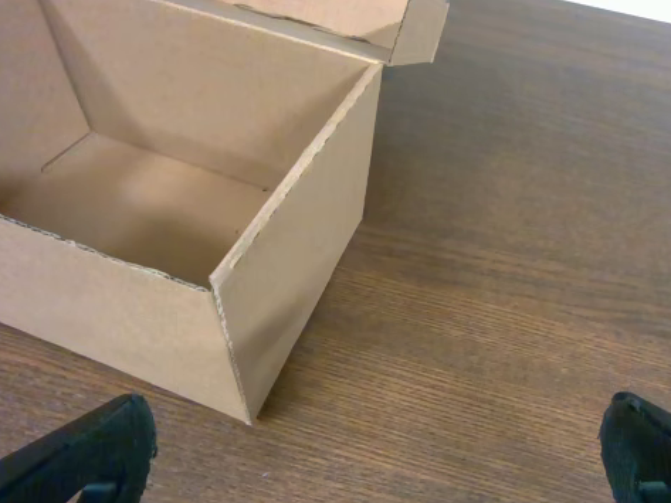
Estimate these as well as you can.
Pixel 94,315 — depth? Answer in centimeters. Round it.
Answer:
About 17 cm
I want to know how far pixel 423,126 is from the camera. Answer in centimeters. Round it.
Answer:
About 33 cm
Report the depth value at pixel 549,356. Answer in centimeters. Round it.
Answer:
About 22 cm
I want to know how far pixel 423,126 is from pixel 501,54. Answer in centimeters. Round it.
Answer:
About 14 cm
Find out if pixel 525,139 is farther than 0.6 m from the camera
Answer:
Nope
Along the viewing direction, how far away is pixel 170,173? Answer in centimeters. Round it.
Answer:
About 29 cm
